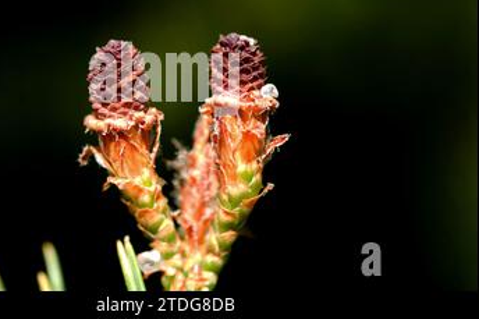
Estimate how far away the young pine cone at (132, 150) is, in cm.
14.4
